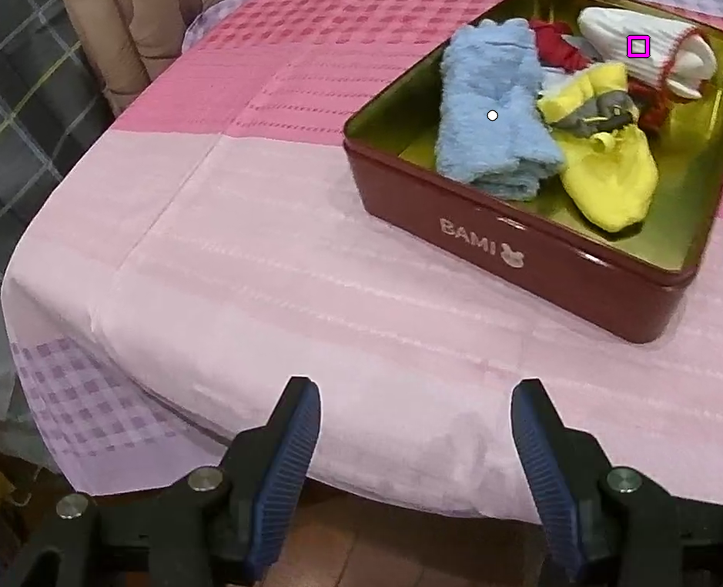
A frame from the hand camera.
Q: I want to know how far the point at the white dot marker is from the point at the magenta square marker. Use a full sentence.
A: Going straight from the point at the white dot marker to the point at the magenta square marker covers 112 mm.
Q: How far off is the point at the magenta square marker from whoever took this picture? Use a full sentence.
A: The point at the magenta square marker lies at roughly 220 mm from the camera.
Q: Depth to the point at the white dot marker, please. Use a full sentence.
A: The scene depth at the point at the white dot marker is 227 mm.
